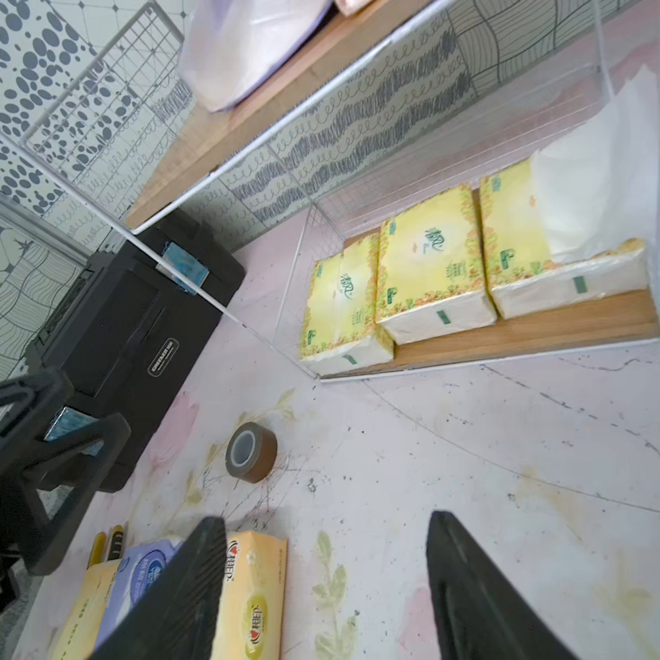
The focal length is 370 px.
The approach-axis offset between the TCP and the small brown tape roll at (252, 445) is 24 cm.
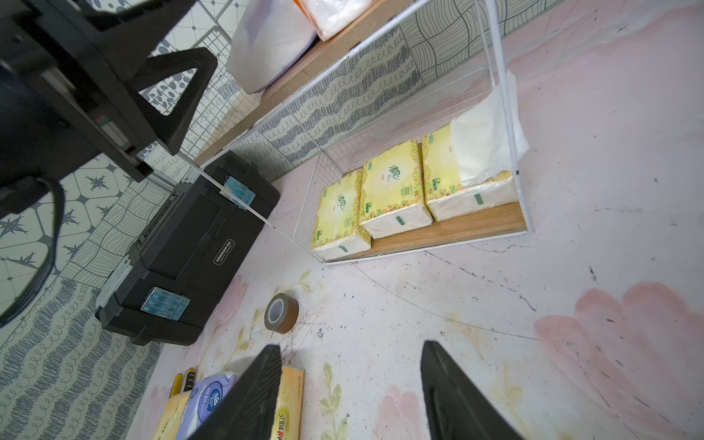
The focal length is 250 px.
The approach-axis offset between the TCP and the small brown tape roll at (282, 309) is 24 cm.
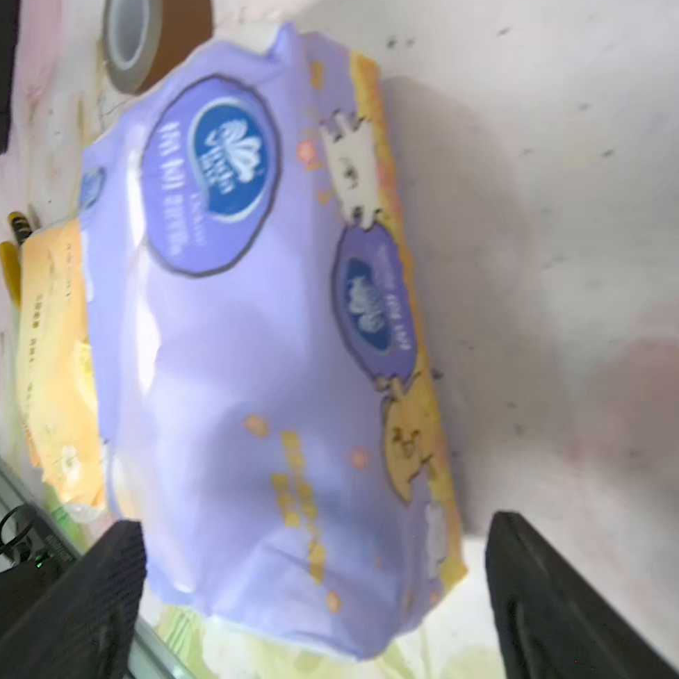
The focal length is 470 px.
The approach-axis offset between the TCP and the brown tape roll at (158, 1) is 15 cm.
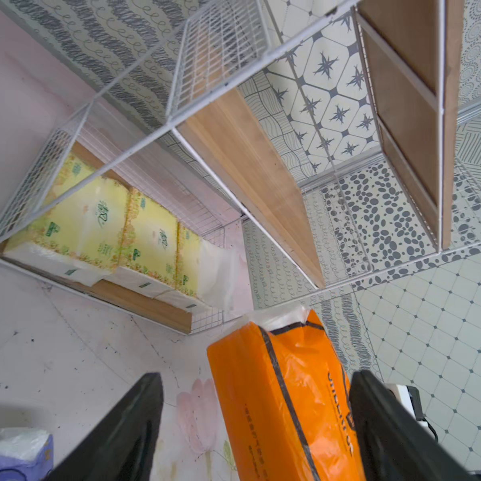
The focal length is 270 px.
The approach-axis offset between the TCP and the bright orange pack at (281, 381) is 6 cm.
